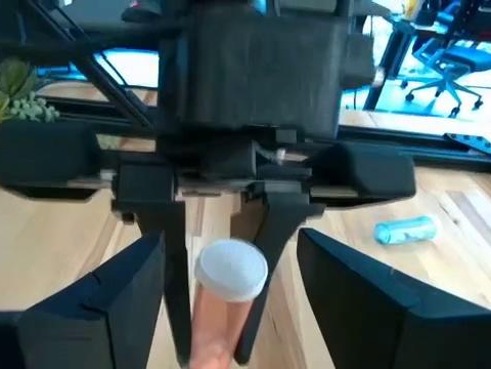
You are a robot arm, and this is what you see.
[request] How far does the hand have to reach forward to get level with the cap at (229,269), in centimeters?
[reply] 1.0 cm
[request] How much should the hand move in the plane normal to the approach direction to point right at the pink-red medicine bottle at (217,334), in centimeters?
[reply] 0.6 cm to the left, 5.4 cm down
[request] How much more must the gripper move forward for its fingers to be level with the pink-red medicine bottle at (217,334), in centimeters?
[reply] 1.5 cm
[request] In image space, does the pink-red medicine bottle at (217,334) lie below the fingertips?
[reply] yes
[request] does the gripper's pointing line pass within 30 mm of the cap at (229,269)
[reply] yes
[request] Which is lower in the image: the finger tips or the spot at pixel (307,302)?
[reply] the spot at pixel (307,302)
